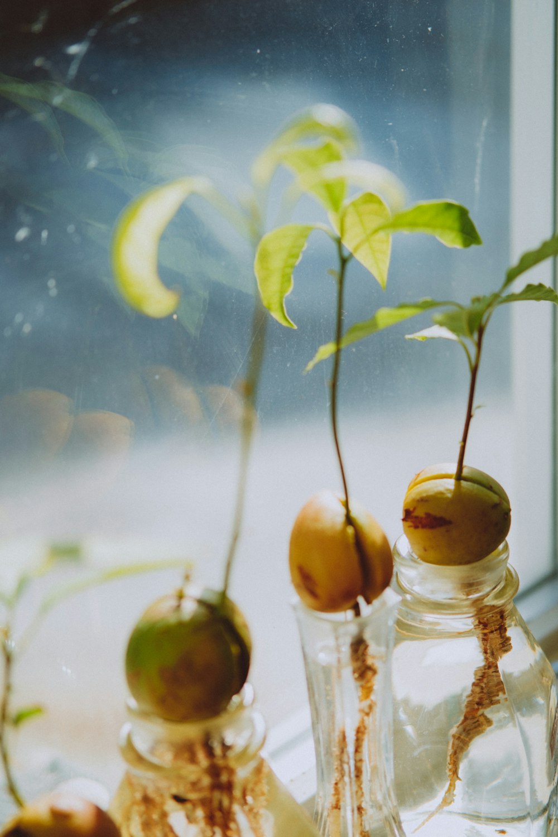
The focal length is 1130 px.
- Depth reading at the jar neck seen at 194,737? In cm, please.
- Estimated at 34.4 centimeters.
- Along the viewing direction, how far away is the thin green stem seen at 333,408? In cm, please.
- Estimated at 37.4 centimeters.
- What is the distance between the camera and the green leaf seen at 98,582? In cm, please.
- Somewhere near 34.8 centimeters.
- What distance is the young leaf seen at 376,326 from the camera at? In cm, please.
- It's about 37.4 centimeters away.
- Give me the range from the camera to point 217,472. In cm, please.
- I'd estimate 48.8 centimeters.
